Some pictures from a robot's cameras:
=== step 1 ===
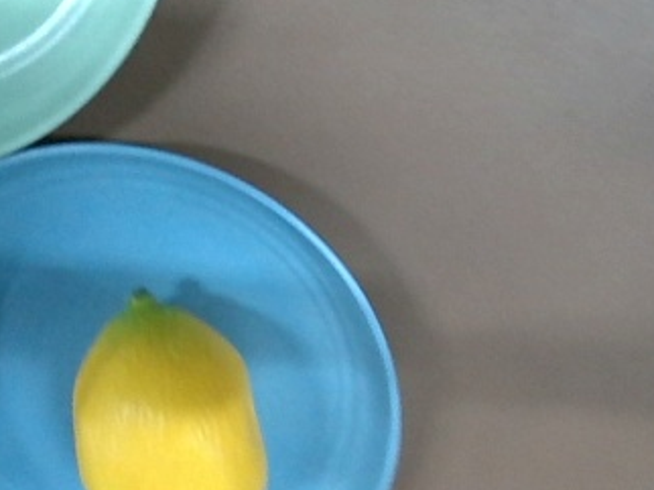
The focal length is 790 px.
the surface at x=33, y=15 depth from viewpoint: 25.1 centimeters
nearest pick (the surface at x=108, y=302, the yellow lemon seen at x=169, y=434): The yellow lemon seen at x=169, y=434
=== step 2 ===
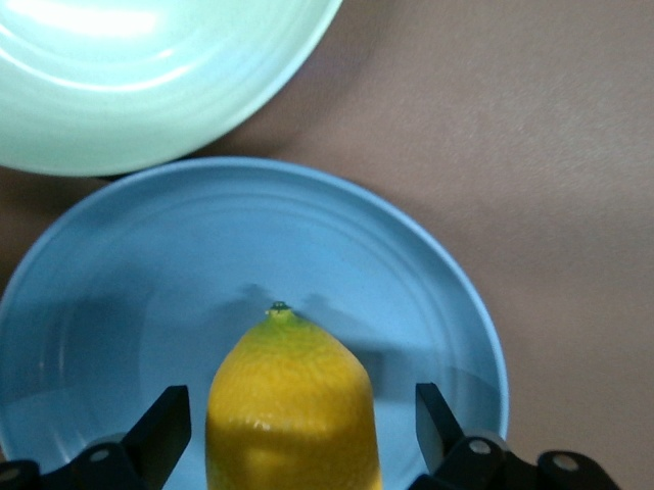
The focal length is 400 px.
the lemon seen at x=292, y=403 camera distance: 11.3 centimeters
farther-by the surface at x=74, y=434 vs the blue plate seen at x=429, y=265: 2.4 centimeters
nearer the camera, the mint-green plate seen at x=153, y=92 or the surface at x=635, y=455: The mint-green plate seen at x=153, y=92
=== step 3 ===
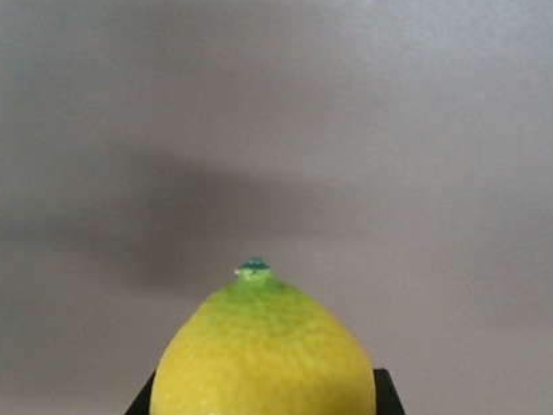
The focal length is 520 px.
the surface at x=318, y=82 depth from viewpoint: 26.4 centimeters
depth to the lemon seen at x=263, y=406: 10.9 centimeters
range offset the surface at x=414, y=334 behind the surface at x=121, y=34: 5.2 centimeters
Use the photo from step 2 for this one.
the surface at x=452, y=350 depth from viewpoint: 15.2 centimeters
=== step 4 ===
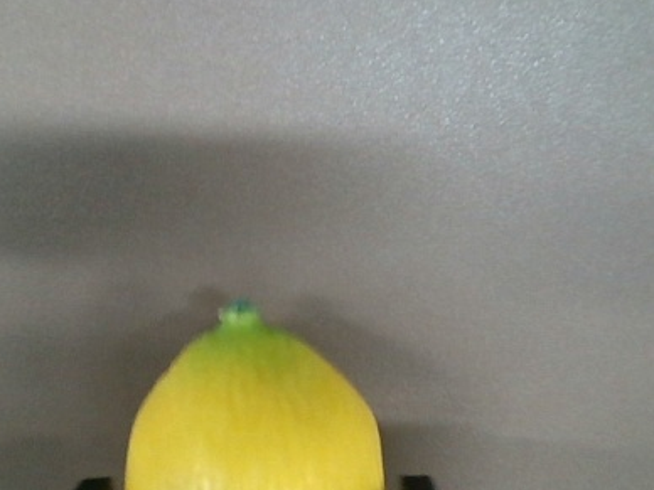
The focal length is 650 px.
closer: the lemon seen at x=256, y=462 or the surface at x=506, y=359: The lemon seen at x=256, y=462
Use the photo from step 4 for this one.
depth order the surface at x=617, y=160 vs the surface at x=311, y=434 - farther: The surface at x=617, y=160
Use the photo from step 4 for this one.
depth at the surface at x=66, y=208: 15.0 centimeters
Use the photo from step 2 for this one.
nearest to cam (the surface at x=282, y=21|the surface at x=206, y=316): The surface at x=282, y=21
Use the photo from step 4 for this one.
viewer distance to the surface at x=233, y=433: 12.4 centimeters
